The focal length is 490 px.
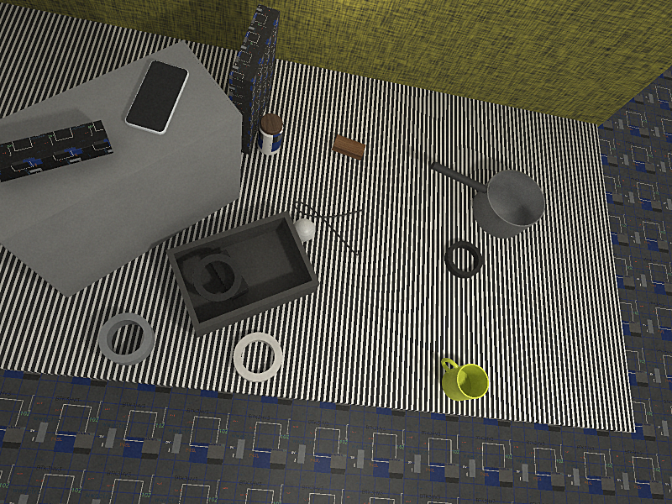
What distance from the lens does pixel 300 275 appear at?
1.239 metres

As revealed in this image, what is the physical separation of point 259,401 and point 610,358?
1.236 metres

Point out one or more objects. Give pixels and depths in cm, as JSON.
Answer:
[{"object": "phone", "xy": [157, 97], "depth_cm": 92.4}, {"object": "jar", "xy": [270, 133], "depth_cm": 124.2}]

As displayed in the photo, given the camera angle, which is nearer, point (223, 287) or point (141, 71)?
point (141, 71)

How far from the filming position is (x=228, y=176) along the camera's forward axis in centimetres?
113.4

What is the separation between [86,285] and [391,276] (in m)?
0.733

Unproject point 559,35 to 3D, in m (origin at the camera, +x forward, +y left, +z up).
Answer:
(1.288, -0.581, 0.563)

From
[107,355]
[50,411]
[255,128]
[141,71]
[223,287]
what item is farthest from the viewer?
[50,411]

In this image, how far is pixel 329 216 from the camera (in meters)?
1.309

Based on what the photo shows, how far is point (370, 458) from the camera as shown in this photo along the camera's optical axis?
76.51 inches

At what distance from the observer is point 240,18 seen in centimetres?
132.3

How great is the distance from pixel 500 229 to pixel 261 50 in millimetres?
765

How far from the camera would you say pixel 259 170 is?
1.319 meters

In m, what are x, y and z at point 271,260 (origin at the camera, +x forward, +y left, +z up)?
(1.238, 0.161, -0.022)

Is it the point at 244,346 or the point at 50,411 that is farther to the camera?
the point at 50,411

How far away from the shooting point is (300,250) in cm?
118.4

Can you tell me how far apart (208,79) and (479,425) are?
68.99 inches

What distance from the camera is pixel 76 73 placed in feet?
4.302
